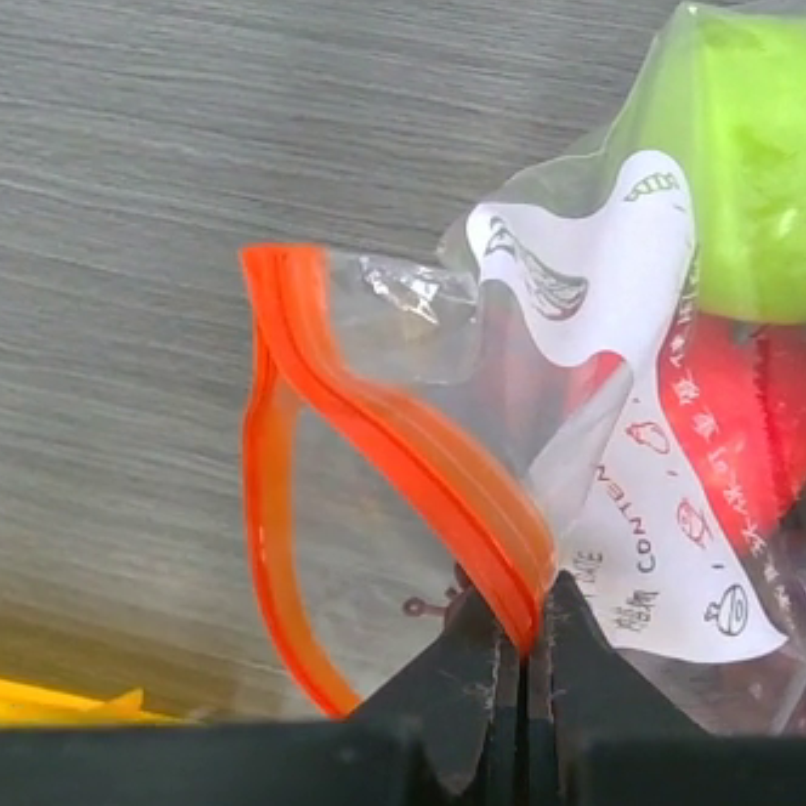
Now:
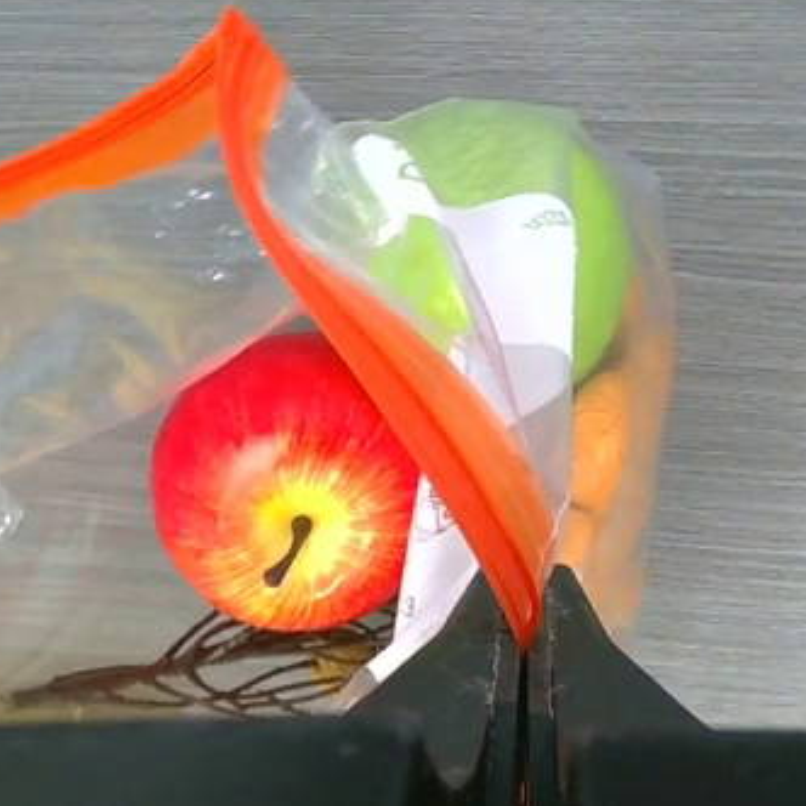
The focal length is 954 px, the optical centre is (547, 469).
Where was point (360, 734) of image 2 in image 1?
on the gripper
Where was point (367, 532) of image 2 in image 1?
hidden
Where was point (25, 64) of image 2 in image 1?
[210, 14]
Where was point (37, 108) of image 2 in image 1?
[215, 60]
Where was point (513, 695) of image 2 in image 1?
on the gripper
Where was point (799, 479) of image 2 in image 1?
out of view
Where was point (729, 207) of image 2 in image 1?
out of view
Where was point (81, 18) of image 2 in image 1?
out of view
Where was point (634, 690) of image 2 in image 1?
on the gripper
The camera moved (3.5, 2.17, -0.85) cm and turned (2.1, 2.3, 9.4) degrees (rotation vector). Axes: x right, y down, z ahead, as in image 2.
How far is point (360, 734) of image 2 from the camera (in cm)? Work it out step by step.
Same point in image 1: it moves with the camera, so can't triangulate
Depth ≈ 3.8 cm
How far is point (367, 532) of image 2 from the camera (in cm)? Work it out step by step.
Same point in image 1: hidden, so can't triangulate
Depth ≈ 23.8 cm
